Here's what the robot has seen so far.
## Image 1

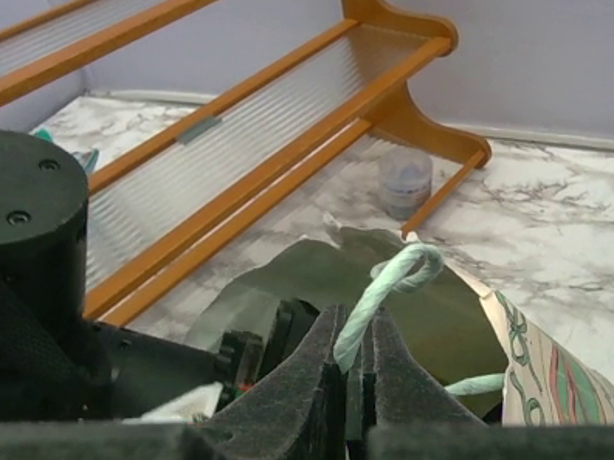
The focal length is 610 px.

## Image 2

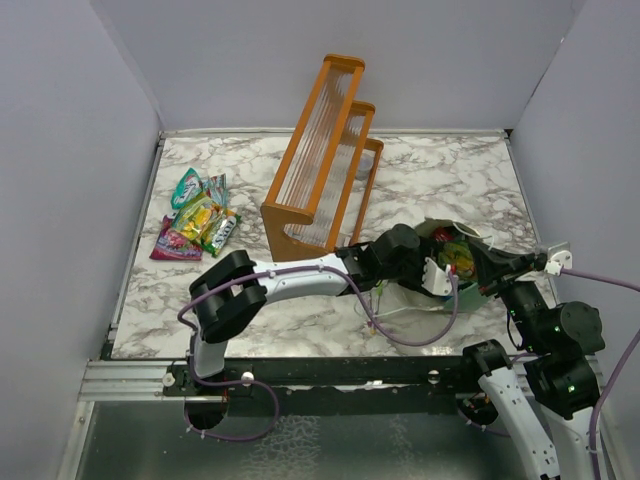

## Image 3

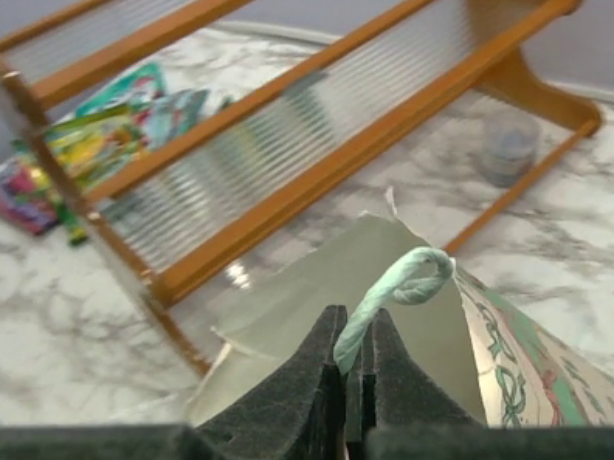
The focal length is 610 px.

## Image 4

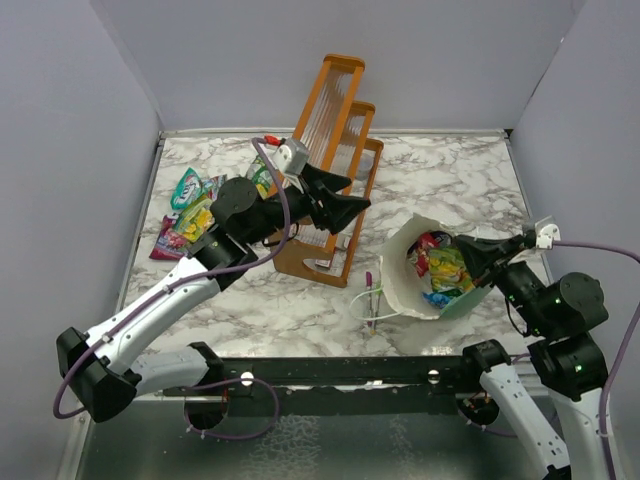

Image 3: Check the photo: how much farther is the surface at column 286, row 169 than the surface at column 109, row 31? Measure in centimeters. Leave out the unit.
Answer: 8.9
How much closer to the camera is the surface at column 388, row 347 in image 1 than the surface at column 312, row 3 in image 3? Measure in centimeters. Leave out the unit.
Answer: 80.2
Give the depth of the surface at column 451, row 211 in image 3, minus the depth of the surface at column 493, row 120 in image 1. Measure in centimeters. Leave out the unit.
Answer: -16.1
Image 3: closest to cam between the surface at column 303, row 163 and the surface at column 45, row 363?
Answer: surface at column 303, row 163
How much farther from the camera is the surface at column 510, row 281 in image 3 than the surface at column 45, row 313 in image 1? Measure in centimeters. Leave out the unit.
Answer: 34.1
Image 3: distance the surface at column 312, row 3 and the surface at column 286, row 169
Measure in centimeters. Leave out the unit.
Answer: 51.2
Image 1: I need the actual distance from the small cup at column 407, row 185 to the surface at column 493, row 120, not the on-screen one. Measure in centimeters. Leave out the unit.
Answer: 22.2
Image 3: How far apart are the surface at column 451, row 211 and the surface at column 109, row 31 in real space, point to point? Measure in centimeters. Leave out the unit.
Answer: 36.9
